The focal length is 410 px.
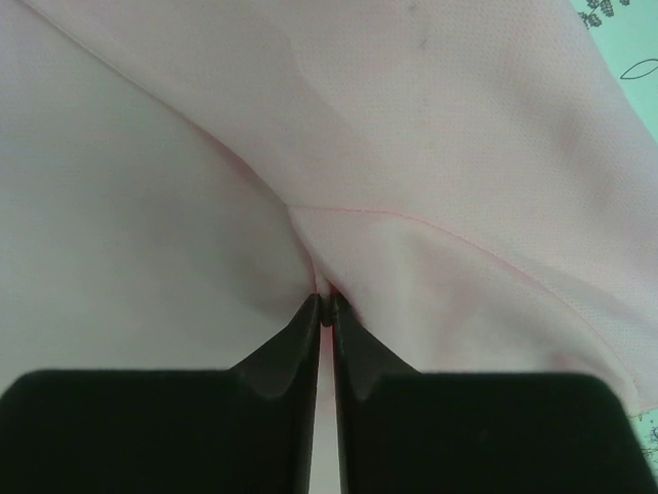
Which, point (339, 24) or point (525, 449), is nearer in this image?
point (525, 449)

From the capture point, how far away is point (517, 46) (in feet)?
0.392

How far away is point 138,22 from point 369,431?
0.410 feet

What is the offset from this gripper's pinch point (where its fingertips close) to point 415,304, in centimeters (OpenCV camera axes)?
(3.6, 0.2, 1.5)

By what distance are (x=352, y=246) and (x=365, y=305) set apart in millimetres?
24

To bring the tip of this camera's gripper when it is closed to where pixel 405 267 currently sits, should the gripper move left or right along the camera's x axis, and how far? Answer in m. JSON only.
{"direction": "right", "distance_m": 0.030}

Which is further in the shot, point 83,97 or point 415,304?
point 415,304

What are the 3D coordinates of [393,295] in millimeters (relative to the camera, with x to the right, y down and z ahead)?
(25, 17, 157)

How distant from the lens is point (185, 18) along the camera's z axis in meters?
0.114

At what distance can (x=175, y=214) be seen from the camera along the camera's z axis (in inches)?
5.67

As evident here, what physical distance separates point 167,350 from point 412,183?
12.2 centimetres

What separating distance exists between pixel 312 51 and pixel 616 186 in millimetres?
116

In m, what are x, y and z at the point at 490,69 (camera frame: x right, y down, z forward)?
(0.050, -0.056, 0.124)

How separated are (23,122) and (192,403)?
0.140 m

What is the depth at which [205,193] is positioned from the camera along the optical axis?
0.141m

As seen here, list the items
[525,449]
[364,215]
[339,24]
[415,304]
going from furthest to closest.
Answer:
[415,304] > [364,215] > [339,24] > [525,449]

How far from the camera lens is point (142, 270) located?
15.4cm

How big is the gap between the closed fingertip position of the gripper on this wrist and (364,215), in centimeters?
3.5

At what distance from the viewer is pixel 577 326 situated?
165mm

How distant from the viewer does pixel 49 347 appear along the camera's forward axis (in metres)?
0.176

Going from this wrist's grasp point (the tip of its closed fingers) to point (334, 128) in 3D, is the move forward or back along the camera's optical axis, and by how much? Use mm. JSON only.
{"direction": "back", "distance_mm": 19}

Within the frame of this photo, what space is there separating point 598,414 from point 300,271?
0.425ft

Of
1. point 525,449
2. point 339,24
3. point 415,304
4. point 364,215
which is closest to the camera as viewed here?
point 525,449

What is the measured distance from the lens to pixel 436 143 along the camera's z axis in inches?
5.33

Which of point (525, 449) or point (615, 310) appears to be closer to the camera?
point (525, 449)

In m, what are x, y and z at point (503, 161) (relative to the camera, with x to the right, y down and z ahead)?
(0.061, -0.031, 0.140)

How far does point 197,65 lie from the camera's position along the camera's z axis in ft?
0.392
